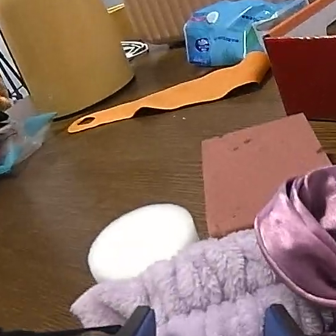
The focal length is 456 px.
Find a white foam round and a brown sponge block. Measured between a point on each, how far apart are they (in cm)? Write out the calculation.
White foam round: at (141, 240), depth ≈ 23.0 cm
Brown sponge block: at (262, 166), depth ≈ 25.1 cm
Difference across the image ≈ 7.6 cm
Depth difference = 25.1 - 23.0 = 2.1 cm
Distance = sqrt(difference across the image^2 + depth difference^2) = sqrt(7.6^2 + 2.1^2) = 7.9 cm
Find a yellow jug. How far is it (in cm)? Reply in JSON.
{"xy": [49, 13], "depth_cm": 48.4}
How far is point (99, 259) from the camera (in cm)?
22.9
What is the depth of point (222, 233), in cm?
21.7
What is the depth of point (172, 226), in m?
0.232
